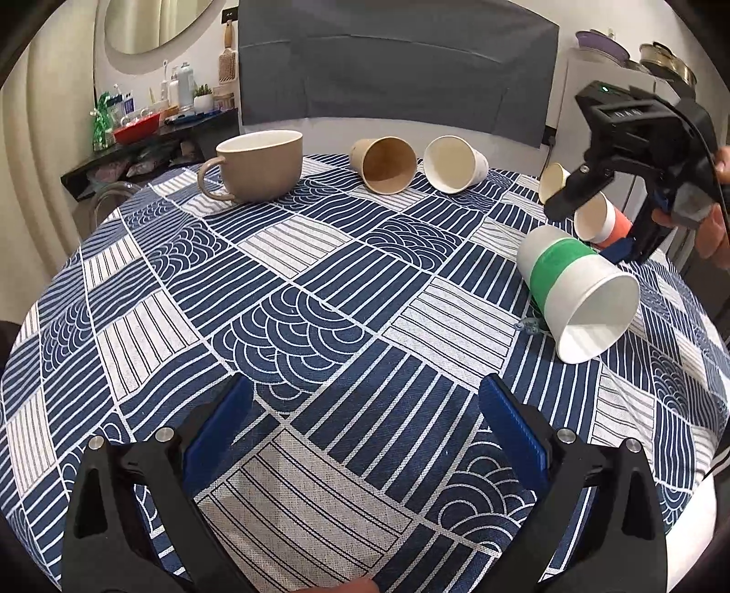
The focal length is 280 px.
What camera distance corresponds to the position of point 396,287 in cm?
19.7

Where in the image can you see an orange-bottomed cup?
(602, 221)

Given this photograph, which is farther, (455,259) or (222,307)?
(455,259)

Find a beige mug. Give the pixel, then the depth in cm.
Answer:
(256, 166), 24.4 cm

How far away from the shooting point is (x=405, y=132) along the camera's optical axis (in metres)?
0.855

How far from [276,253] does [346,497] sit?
18.1 cm

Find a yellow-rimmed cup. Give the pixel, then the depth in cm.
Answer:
(552, 180), 34.8 cm

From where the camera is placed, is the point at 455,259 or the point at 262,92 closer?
the point at 455,259

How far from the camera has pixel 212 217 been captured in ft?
0.851

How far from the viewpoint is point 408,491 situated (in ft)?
0.328

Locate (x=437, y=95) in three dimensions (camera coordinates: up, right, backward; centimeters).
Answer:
(68.9, 24.9, -75.7)

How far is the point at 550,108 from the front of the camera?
761mm

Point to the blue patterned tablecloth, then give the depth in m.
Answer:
(319,292), 0.188 m

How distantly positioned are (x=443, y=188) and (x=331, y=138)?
0.699 m

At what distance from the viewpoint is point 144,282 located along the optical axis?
7.20 inches

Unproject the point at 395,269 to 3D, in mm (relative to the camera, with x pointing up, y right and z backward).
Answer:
(21, 23, -211)

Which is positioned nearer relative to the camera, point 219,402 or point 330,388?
point 219,402

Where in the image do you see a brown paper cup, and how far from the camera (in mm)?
[386, 164], 322 mm

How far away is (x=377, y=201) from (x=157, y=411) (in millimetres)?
279

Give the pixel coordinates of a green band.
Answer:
[556, 266]

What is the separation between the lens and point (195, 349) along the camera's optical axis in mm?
145

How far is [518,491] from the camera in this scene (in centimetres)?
9.6

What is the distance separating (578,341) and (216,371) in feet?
0.782
